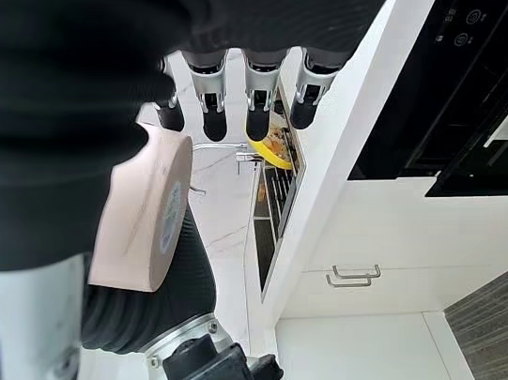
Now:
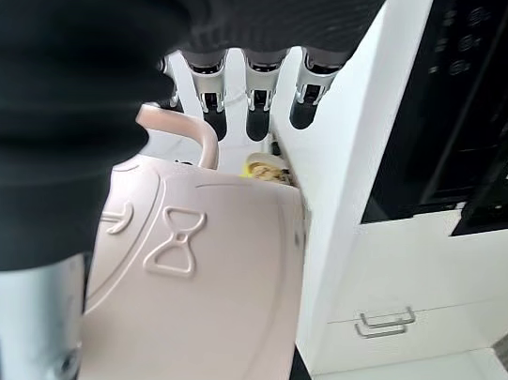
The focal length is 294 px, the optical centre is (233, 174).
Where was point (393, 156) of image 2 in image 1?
[389, 118]
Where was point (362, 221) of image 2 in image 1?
[349, 178]
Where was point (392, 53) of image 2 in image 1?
[405, 18]
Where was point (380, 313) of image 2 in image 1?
[350, 267]
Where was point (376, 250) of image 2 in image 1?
[357, 206]
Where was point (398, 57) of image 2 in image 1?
[410, 22]
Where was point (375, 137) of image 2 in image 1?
[375, 98]
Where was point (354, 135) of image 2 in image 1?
[357, 94]
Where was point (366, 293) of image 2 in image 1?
[341, 246]
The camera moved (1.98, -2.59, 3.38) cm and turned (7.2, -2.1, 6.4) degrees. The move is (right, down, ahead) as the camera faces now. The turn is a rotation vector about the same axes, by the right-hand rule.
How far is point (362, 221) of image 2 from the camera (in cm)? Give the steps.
Match in image 1: (349, 178)
Lens distortion: small
Corrected for the turn = (349, 178) rotated by (-7.2, 2.1, -6.4) degrees = (364, 202)
Disparity in y = 202 - 221 = -19 px
Pixels from centre = 202 - 174 = 28 px
Depth = (focal length * move down - pixels from centre * move ahead) / disparity = (294 * (-2.59) - 28 * 3.38) / (-19) = (-761.46 - 94.64) / (-19) = -856.1 / (-19) = 45.1 cm
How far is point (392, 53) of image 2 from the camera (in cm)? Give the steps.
Match in image 1: (405, 18)
Lens distortion: small
Corrected for the turn = (405, 18) rotated by (-7.2, 2.1, -6.4) degrees = (393, 42)
Disparity in y = 42 - 53 = -11 px
Pixels from centre = 42 - 174 = -132 px
Depth = (focal length * move down - pixels from centre * move ahead) / disparity = (294 * (-2.59) - (-132) * 3.38) / (-11) = (-761.46 - (-446.16)) / (-11) = -315.3 / (-11) = 28.7 cm
